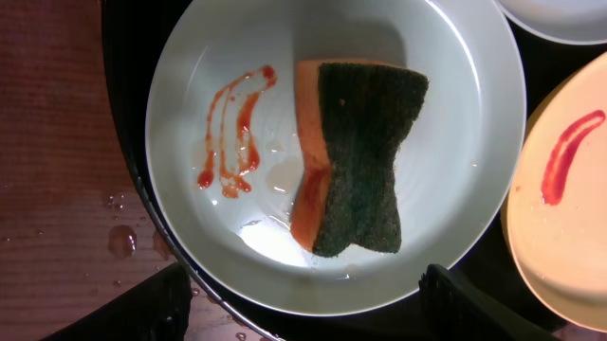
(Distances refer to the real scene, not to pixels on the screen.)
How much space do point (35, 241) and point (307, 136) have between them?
5.77 inches

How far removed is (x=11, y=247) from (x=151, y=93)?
0.113 m

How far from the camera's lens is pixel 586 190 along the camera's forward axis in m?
0.202

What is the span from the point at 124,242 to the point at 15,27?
0.107 meters

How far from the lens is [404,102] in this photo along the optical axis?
131 mm

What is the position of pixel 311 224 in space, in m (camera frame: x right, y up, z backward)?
(0.003, -0.026, -0.148)

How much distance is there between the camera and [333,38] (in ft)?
0.492

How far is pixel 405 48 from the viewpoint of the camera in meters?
0.157

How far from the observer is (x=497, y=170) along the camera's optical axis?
0.175 metres

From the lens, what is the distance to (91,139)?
0.479ft

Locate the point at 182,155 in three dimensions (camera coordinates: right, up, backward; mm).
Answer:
(-60, 7, -150)

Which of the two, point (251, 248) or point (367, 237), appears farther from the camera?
point (251, 248)

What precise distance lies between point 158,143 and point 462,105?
0.157 metres

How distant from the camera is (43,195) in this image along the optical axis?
0.148 meters

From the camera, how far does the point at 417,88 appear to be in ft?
0.428

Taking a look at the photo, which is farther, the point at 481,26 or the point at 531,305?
the point at 531,305

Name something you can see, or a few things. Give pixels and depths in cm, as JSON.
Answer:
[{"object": "orange-and-green sponge", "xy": [356, 156], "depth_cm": 13.5}]
